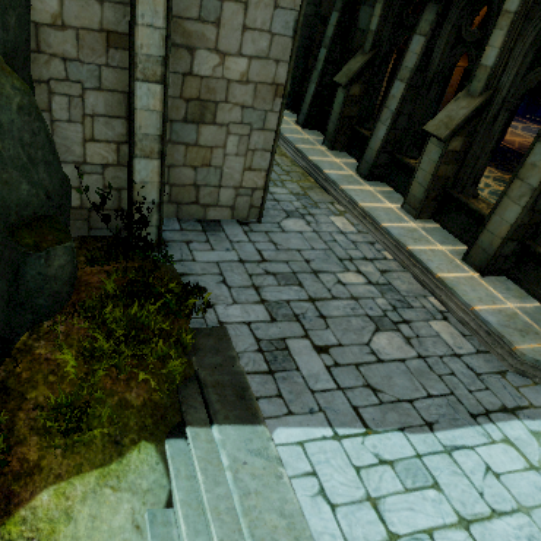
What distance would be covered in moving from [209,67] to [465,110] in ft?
19.1

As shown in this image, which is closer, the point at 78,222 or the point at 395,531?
the point at 395,531

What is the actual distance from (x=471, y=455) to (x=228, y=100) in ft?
24.5

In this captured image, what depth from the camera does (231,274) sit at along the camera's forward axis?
8.82 meters

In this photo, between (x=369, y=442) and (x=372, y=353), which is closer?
(x=369, y=442)

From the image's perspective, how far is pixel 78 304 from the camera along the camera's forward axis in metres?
6.34

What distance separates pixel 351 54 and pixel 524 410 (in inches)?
512

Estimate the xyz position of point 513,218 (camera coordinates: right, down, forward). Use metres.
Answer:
(4.72, -0.94, 9.66)

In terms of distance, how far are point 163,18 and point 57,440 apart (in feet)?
20.6

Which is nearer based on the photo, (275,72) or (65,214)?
(65,214)

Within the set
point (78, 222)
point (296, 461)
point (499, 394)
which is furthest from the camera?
point (78, 222)

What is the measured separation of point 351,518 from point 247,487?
1.18m

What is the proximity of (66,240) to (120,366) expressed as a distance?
1858 millimetres

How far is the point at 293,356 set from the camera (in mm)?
7137

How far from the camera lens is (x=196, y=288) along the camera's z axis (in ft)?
26.2

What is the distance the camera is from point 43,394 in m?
5.46

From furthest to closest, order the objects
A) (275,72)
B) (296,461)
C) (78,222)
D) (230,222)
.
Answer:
(230,222)
(275,72)
(78,222)
(296,461)

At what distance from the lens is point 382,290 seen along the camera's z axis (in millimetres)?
9419

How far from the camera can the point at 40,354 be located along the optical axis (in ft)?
19.2

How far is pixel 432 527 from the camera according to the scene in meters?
5.07

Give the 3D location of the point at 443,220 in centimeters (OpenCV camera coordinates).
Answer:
(426, -117, 1218)

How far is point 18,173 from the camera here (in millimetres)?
5834

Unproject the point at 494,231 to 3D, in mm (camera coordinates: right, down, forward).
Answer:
(4529, -718, 10013)
